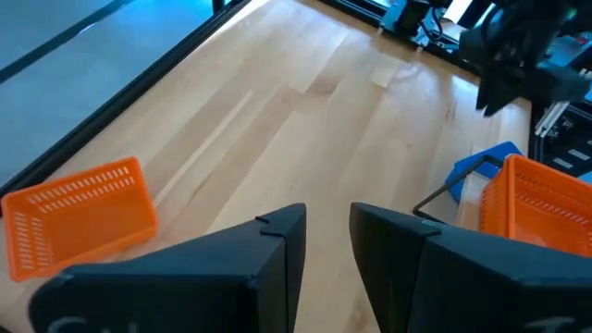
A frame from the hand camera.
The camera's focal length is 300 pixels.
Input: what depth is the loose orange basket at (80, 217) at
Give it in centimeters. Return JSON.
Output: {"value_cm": 40.2}
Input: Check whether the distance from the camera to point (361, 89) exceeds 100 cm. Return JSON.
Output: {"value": false}
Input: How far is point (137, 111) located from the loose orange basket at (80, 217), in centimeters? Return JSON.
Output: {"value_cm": 19.7}
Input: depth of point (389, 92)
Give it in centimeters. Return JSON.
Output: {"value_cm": 67.2}
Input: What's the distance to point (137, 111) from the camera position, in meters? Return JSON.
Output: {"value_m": 0.508}
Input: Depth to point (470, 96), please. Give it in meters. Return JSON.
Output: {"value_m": 0.727}
